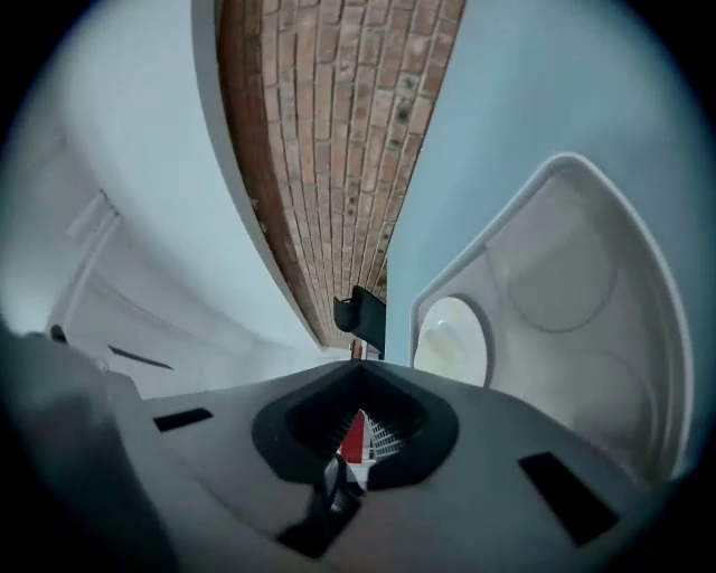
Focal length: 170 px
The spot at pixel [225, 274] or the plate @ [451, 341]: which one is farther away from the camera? the spot at pixel [225, 274]
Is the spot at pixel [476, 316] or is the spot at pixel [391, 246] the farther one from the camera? the spot at pixel [391, 246]
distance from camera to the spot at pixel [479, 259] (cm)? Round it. 16 cm
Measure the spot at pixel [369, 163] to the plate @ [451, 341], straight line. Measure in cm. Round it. 62 cm
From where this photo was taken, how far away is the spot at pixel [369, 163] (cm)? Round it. 54 cm
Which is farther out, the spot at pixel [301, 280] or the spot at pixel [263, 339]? the spot at pixel [263, 339]
